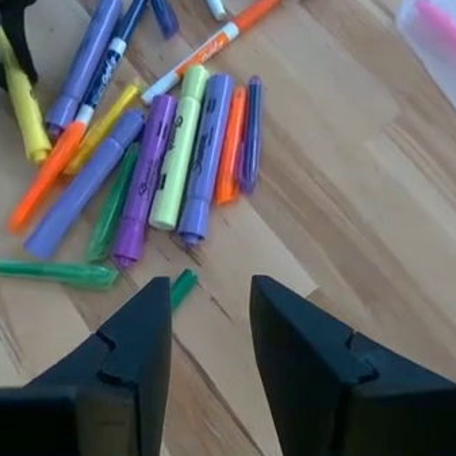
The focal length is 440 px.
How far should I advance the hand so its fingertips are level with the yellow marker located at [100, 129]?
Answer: Roughly 21.5 centimetres ahead of the tips.
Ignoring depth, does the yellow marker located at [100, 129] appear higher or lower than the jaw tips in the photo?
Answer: In the photo, the yellow marker located at [100, 129] appears higher than the jaw tips.
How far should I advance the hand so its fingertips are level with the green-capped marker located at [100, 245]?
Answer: Roughly 16.6 centimetres ahead of the tips.
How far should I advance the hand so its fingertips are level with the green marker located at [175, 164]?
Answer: Roughly 18.7 centimetres ahead of the tips.
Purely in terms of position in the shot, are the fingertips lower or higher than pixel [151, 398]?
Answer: The fingertips are higher in the shot.
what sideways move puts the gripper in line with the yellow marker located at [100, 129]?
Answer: Looks like 6.2 centimetres left.
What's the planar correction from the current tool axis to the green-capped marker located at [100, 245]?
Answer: You'd move 5.8 centimetres left and 6.2 centimetres down.
